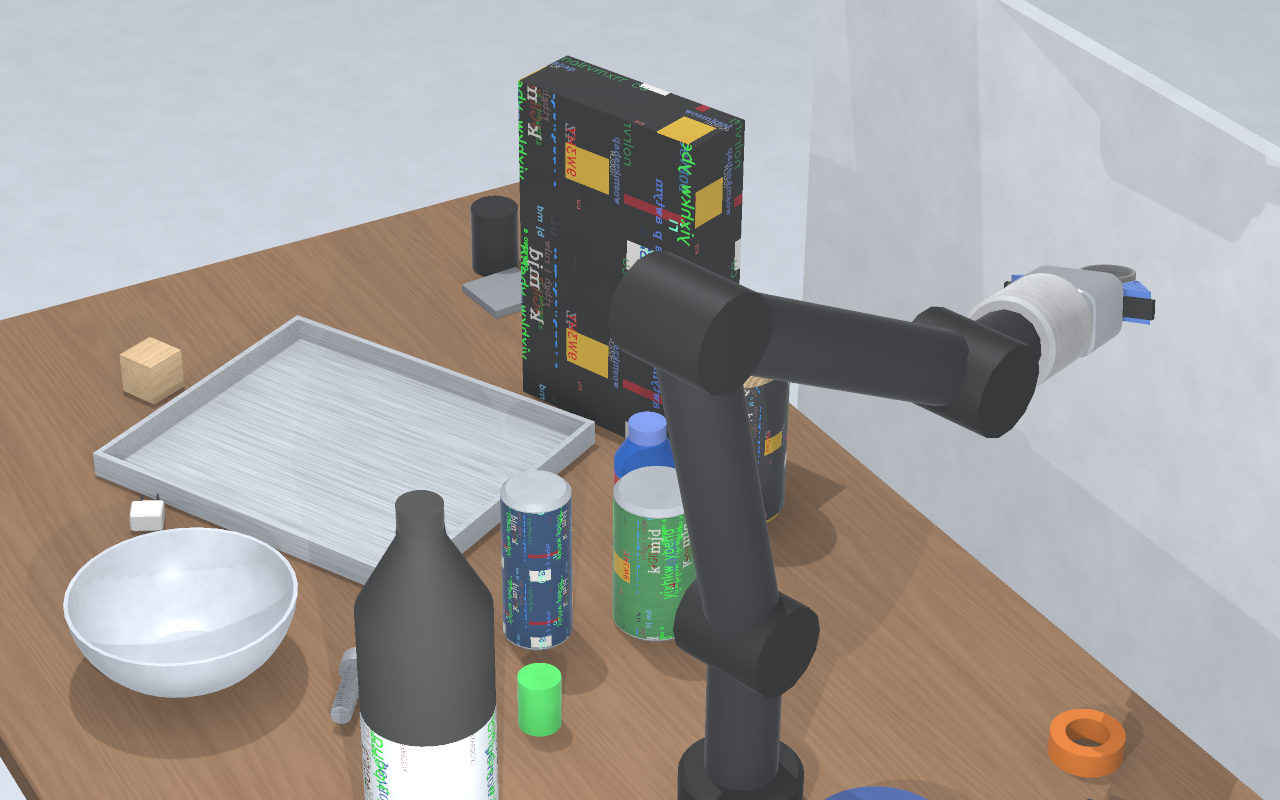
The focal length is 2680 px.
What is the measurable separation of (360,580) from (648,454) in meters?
0.246

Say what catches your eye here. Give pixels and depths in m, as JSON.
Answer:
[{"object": "box", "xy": [607, 212], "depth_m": 2.174}]

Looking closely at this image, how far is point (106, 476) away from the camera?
2215 millimetres

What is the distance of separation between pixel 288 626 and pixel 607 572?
27.5 cm

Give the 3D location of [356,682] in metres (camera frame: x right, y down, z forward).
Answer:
(-0.208, 0.207, 1.967)

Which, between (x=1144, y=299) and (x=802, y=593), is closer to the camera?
(x=1144, y=299)

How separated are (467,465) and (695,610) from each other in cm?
49.1

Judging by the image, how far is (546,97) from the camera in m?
2.164

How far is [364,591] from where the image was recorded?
1678 mm

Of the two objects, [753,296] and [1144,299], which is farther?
[1144,299]

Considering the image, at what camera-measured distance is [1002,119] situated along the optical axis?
254.9 centimetres

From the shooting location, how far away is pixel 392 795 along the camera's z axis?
1.722 m

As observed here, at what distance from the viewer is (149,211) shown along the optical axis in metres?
4.066

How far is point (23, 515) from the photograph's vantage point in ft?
7.128

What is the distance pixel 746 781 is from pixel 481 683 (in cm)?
24.2

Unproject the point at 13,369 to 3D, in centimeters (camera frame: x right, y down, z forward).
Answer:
(-55.1, -2.7, 236.1)

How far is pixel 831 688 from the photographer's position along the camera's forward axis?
1993mm

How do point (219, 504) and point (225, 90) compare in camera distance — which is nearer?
point (219, 504)
